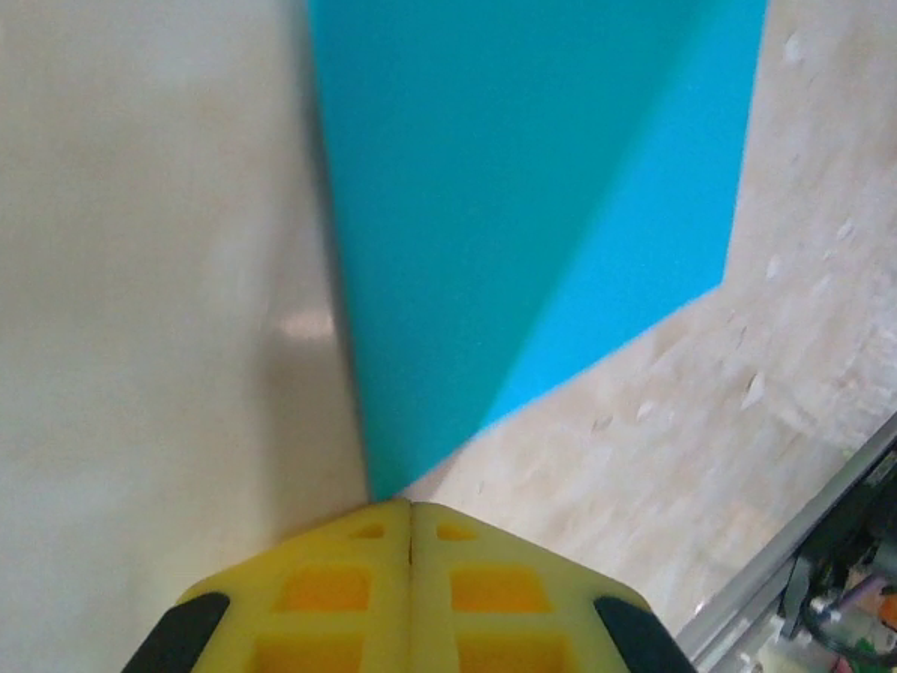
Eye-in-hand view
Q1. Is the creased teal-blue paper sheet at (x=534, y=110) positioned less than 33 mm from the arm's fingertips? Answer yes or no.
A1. No.

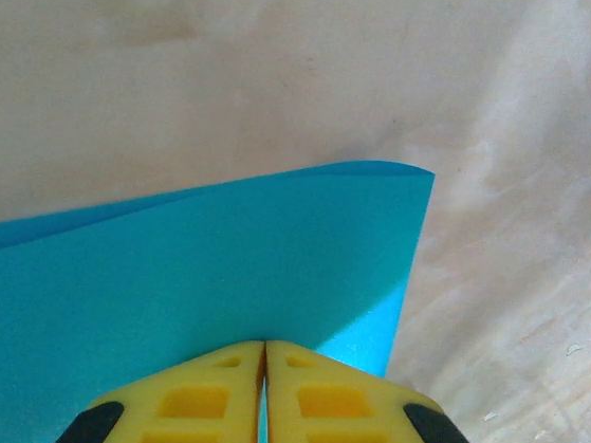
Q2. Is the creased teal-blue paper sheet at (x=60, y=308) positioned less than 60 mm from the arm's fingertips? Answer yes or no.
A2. Yes.

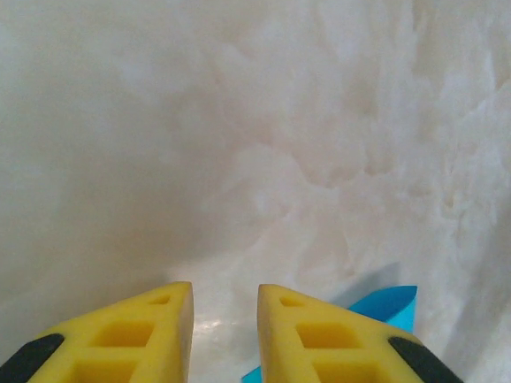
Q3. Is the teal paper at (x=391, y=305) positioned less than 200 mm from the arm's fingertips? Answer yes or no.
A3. Yes.

